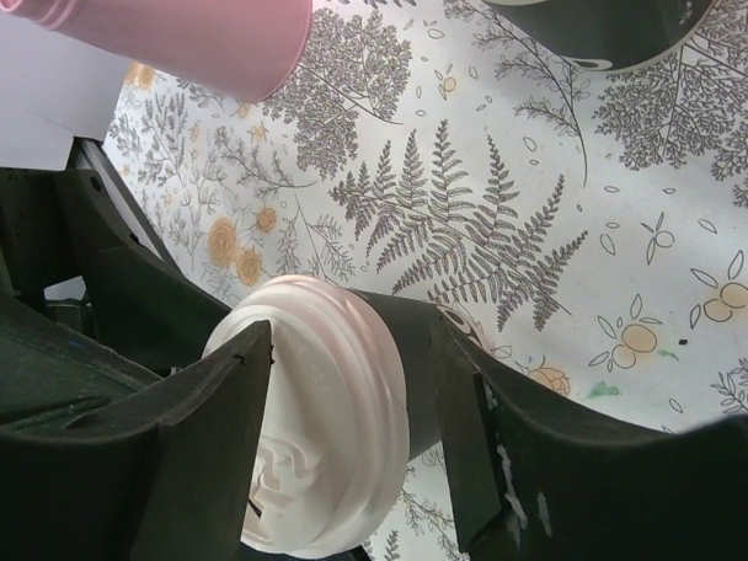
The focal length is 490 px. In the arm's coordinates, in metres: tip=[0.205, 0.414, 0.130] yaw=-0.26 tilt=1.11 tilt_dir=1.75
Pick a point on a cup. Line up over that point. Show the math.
Cup: at (607, 20)
Spot straight below the gripper: (350, 333)
Gap right in the image ≈ 0.065 m
Gap up in the image ≈ 0.099 m
Image right, in the arm's axes = (cos(yaw), sin(yaw)) = (cos(-0.26), sin(-0.26)) = (0.966, -0.257)
Image up, in the arm's axes = (-sin(yaw), cos(yaw)) = (0.257, 0.966)
Move = gap right × image right + gap up × image up = 0.065 × (0.966, -0.257) + 0.099 × (0.257, 0.966) = (0.088, 0.079) m
Goal = tip + move = (0.205, 0.414) + (0.088, 0.079) = (0.293, 0.493) m
Length of the move = √(0.088² + 0.079²) = 0.118 m
Lined up before the move (within 0.02 m)? 0.118 ≥ 0.02, so no
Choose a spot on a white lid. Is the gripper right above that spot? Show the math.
White lid: at (334, 441)
Spot straight below the gripper: (350, 333)
Gap right in the image ≈ -0.001 m
Gap up in the image ≈ -0.031 m
Image right, in the arm's axes = (cos(yaw), sin(yaw)) = (cos(-0.26), sin(-0.26)) = (0.966, -0.257)
Image up, in the arm's axes = (-sin(yaw), cos(yaw)) = (0.257, 0.966)
Move = gap right × image right + gap up × image up = -0.001 × (0.966, -0.257) + (-0.031) × (0.257, 0.966) = (-0.009, -0.030) m
Goal = tip + move = (0.205, 0.414) + (-0.009, -0.030) = (0.196, 0.384) m
Length of the move = √((-0.009)² + (-0.030)²) = 0.031 m
Lined up (within 0.02 m)? 0.031 ≥ 0.02, so no
